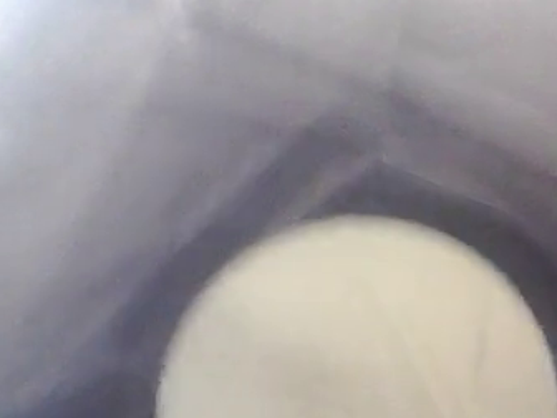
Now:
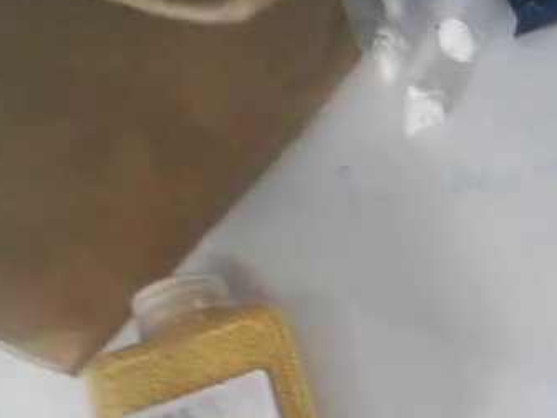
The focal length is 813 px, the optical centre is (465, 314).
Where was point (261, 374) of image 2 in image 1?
out of view
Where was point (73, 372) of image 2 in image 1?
out of view
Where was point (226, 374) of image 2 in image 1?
out of view
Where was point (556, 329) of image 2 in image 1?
out of view
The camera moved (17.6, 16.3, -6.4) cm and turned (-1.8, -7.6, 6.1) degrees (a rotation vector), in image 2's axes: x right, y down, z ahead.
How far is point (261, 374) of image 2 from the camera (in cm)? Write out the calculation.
In image 1: out of view, so can't triangulate
Depth ~ 32.3 cm
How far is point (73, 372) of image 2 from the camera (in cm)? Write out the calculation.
In image 1: out of view, so can't triangulate
Depth ~ 37.0 cm
